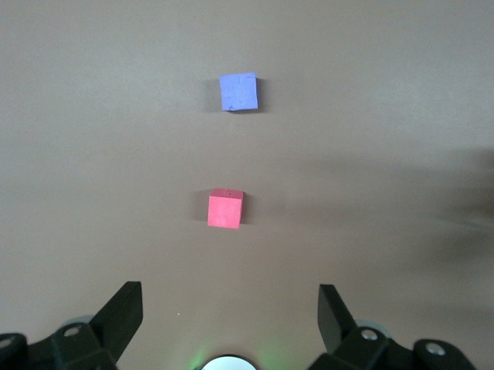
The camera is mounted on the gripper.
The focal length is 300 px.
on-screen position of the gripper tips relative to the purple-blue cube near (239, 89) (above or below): below
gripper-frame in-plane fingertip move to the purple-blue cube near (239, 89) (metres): left 0.007 and up 0.201
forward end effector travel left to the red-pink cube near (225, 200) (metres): 0.394
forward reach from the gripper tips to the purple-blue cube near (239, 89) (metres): 0.366
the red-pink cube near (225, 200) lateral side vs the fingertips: left
